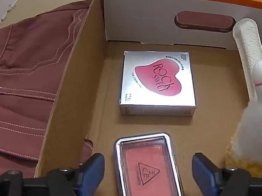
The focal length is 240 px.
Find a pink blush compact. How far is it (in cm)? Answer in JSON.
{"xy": [149, 183], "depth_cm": 17.6}
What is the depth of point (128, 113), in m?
0.218
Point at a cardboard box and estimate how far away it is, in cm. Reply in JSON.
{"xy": [74, 89], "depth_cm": 17.6}
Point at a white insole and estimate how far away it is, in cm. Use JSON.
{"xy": [248, 45], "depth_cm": 22.2}
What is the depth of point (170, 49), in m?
0.268
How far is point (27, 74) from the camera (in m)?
0.242
